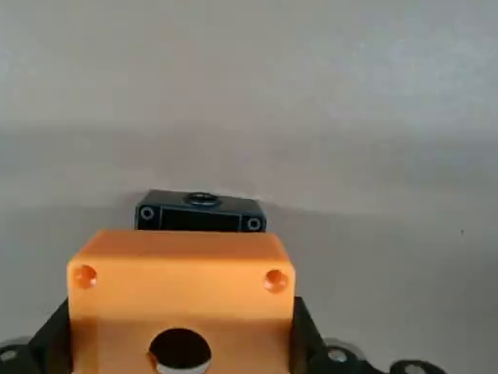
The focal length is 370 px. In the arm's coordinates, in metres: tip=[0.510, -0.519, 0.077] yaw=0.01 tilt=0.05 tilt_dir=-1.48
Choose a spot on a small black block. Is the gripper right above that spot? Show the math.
Small black block: pixel (200, 211)
Spot straight below the gripper: (186, 306)
Offset right in the picture ≈ 0.004 m
Offset up in the picture ≈ 0.028 m
Picture right, in the arm's axes = (cos(yaw), sin(yaw)) = (cos(0.01), sin(0.01)) = (1.000, 0.010)
Picture up, in the arm's axes = (-sin(yaw), cos(yaw)) = (-0.010, 1.000)
Move = offset right * picture right + offset up * picture up = 0.004 * (1.000, 0.010) + 0.028 * (-0.010, 1.000) = (0.004, 0.028) m
Goal = tip + move = (0.510, -0.519) + (0.004, 0.028) = (0.514, -0.491) m
Distance to move = sqrt(0.004^2 + 0.028^2) = 0.028 m
Lined up (within 0.02 m)? 0.028 >= 0.02, so no
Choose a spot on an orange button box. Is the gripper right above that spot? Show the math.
Orange button box: pixel (181, 310)
Spot straight below the gripper: (186, 306)
Offset right in the picture ≈ 0.000 m
Offset up in the picture ≈ 0.012 m
Picture right, in the arm's axes = (cos(yaw), sin(yaw)) = (cos(0.01), sin(0.01)) = (1.000, 0.010)
Picture up, in the arm's axes = (-sin(yaw), cos(yaw)) = (-0.010, 1.000)
Move = offset right * picture right + offset up * picture up = 0.000 * (1.000, 0.010) + 0.012 * (-0.010, 1.000) = (0.000, 0.012) m
Goal = tip + move = (0.510, -0.519) + (0.000, 0.012) = (0.510, -0.507) m
Distance to move = sqrt(0.000^2 + 0.012^2) = 0.012 m
Lined up (within 0.02 m)? 0.012 < 0.02, so yes
